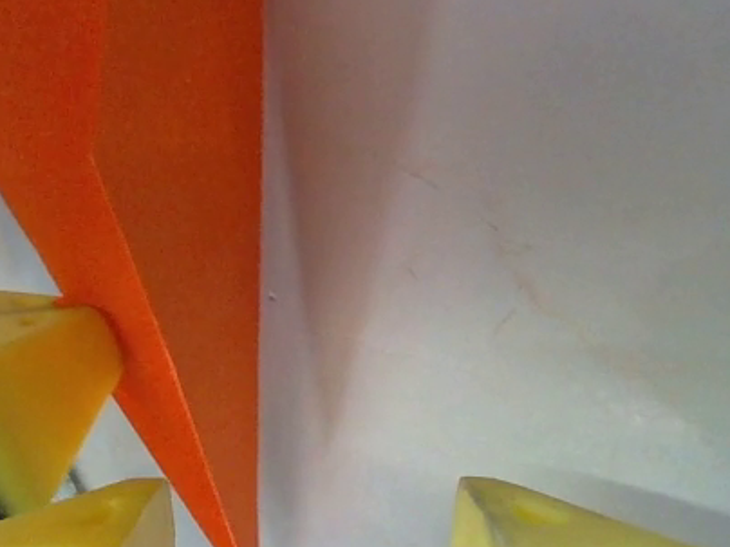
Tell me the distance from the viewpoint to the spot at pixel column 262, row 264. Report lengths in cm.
15.5

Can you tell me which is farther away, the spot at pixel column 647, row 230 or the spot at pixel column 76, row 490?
spot at pixel column 76, row 490

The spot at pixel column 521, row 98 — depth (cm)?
10.0

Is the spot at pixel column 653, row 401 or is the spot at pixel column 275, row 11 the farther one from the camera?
spot at pixel column 275, row 11

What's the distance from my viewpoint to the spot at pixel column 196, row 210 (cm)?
12.2

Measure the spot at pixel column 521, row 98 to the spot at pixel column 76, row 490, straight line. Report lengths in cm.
27.1

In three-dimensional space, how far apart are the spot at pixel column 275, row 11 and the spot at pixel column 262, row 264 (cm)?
5.4

